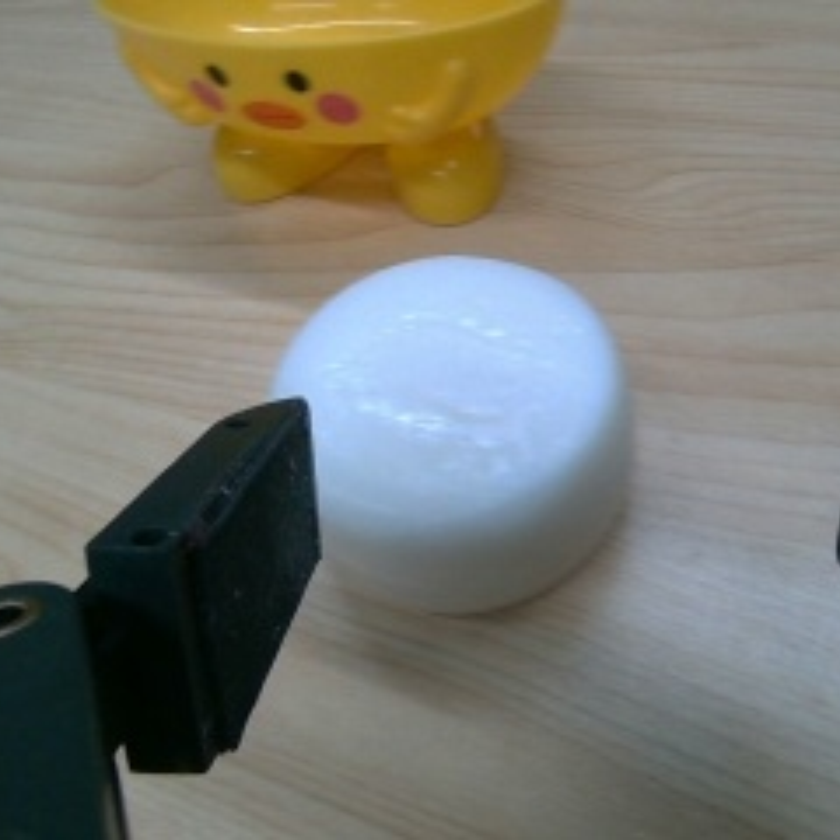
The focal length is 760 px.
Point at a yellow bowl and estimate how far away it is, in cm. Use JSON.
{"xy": [302, 71], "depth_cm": 16.6}
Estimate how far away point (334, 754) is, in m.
0.13
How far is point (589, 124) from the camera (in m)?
0.23
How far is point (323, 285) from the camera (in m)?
0.20
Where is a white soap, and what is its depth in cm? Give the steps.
Pixel: (453, 365)
Edge pixels: (413, 265), (515, 599)
Size in the image = √((515 − 413)² + (599 − 265)²) = 349 px
Physical size ≈ 6.4 cm
Depth = focal length × physical size ÷ size in the image = 760 × 6.4 ÷ 349 = 13.9 cm
